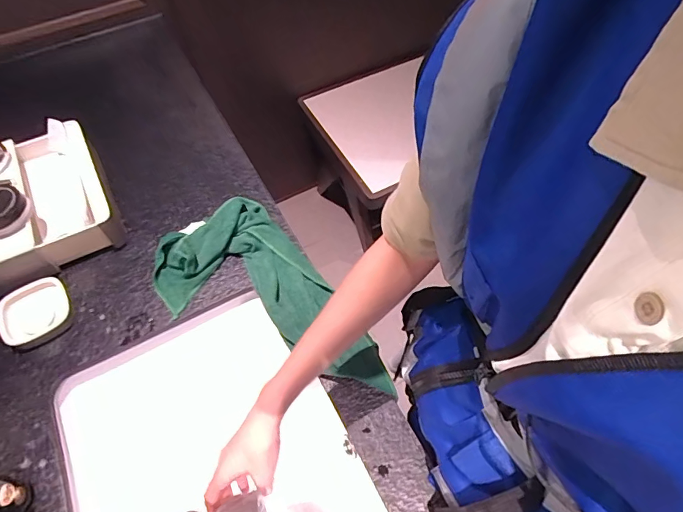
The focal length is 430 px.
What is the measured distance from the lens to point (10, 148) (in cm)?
68.6

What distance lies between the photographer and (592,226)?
0.199 metres

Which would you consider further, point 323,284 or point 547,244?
point 323,284

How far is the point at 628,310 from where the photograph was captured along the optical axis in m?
0.180

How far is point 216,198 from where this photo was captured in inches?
28.13

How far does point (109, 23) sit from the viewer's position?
975 mm

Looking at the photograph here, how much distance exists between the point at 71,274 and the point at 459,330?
0.565 metres

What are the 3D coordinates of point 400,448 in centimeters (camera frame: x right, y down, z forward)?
(7.0, 22.7, 50.7)

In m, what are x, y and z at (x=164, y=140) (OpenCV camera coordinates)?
(-0.324, -0.211, 0.787)

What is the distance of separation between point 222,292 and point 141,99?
47.9 centimetres

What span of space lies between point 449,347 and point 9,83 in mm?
1123

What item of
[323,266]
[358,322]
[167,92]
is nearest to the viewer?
[358,322]

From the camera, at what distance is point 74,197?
0.798 metres

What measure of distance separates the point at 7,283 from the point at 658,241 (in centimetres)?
74.3

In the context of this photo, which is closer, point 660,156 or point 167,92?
point 660,156

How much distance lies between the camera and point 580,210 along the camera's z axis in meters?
0.204

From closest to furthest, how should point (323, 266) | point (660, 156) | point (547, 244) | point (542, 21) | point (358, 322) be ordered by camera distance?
point (660, 156), point (542, 21), point (547, 244), point (358, 322), point (323, 266)

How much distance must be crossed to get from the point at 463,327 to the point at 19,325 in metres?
0.578

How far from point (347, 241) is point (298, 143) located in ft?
1.612

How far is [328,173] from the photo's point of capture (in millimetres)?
1644

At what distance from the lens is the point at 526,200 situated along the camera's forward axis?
0.226 metres

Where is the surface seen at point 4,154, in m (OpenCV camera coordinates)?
(-0.528, -0.158, 0.673)

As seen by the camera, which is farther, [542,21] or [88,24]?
[88,24]
